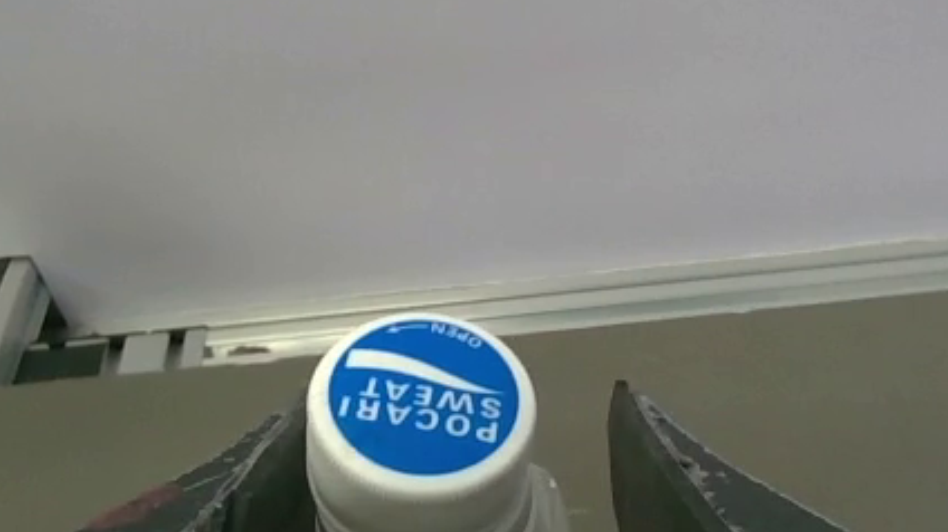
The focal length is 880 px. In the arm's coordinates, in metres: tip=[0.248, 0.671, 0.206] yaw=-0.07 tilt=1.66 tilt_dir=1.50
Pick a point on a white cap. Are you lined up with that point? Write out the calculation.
White cap: pixel (416, 403)
Spot straight below the gripper: (471, 412)
Gap right in the picture: about -0.006 m
Gap up in the picture: about -0.018 m
Picture right, in the arm's axes = (cos(yaw), sin(yaw)) = (cos(-0.07), sin(-0.07)) = (0.998, -0.070)
Picture up, in the arm's axes = (-sin(yaw), cos(yaw)) = (0.070, 0.998)
Move = gap right * picture right + gap up * picture up = -0.006 * (0.998, -0.070) + (-0.018) * (0.070, 0.998) = (-0.007, -0.018) m
New position = tip + move = (0.248, 0.671) + (-0.007, -0.018) = (0.241, 0.653) m
Length of the move = sqrt((-0.007)^2 + (-0.018)^2) = 0.019 m
Lined up (within 0.02 m)? 0.019 < 0.02, so yes
